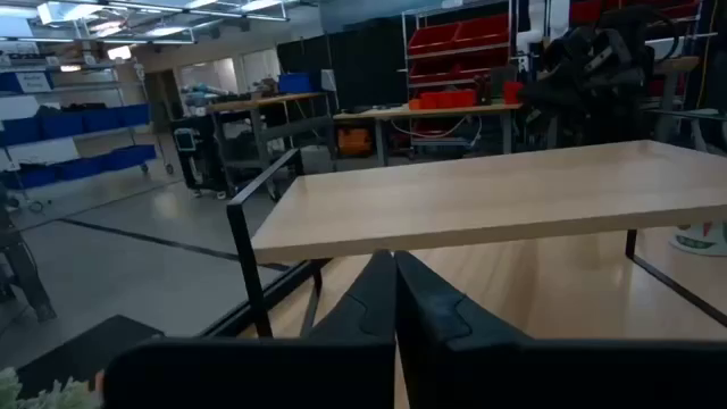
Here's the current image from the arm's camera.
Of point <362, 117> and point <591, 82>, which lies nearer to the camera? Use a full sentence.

Of point <362, 117> and point <591, 82>, nearest the camera position is point <591, 82>.

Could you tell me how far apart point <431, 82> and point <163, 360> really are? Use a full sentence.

The vector from point <431, 82> to point <163, 360> has a length of 4.05 m.

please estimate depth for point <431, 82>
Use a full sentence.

Along the camera's viewing axis, point <431, 82> is 3.80 m out.

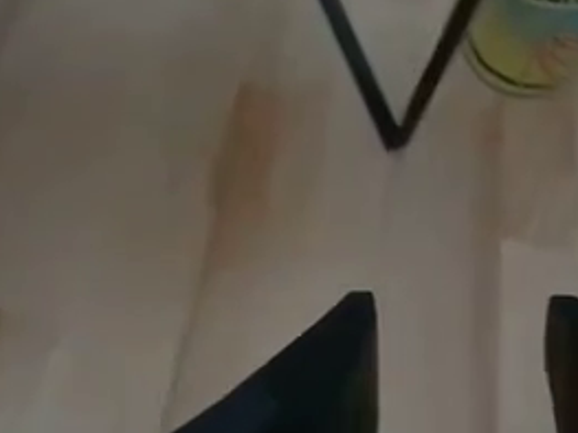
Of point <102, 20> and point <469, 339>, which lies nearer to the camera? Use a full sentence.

Of point <102, 20> and point <469, 339>, nearest the camera position is point <469, 339>.

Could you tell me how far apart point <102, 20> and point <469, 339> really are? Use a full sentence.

The vector from point <102, 20> to point <469, 339> has a length of 0.24 m.

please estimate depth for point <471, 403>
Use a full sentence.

Along the camera's viewing axis, point <471, 403> is 0.31 m out.

